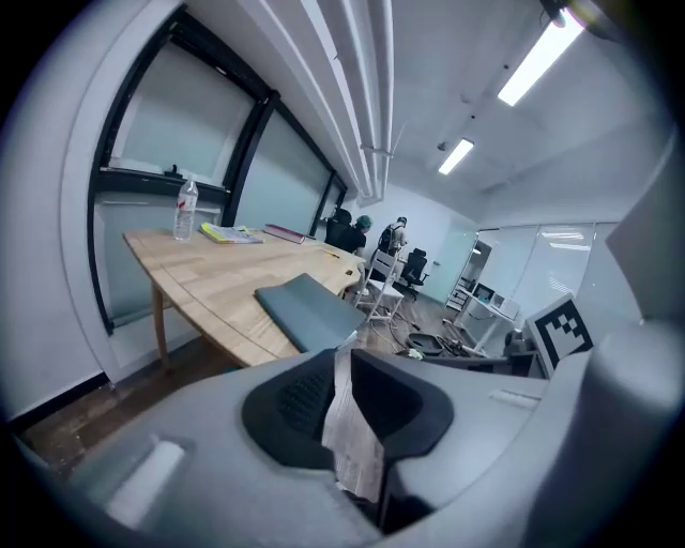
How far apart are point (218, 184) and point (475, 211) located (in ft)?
17.501

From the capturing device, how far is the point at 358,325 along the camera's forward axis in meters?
0.322

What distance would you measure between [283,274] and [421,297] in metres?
4.382

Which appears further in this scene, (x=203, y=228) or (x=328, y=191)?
(x=328, y=191)

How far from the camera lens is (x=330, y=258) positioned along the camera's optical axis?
100.5 centimetres

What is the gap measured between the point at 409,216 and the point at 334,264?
386.5 cm

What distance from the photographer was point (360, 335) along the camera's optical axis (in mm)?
1651

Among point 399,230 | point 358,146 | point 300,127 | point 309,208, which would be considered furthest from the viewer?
point 399,230

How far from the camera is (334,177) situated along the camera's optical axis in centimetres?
248.4

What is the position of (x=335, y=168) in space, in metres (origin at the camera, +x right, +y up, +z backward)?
(-0.091, 1.658, -2.344)

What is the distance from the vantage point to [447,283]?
13.000 ft

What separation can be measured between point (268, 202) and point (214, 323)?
159.2 centimetres

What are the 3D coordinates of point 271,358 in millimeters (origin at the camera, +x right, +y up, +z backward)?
(-107, -133, -220)

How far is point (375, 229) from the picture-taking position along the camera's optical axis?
4.211 metres

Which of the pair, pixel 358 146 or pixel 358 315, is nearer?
pixel 358 315

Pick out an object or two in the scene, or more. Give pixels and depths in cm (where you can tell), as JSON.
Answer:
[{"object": "pale crumpled paper strip", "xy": [348, 429]}, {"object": "notebook", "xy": [304, 311], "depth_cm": 33.4}]

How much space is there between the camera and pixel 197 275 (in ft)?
1.025

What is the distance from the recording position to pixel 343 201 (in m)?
3.352
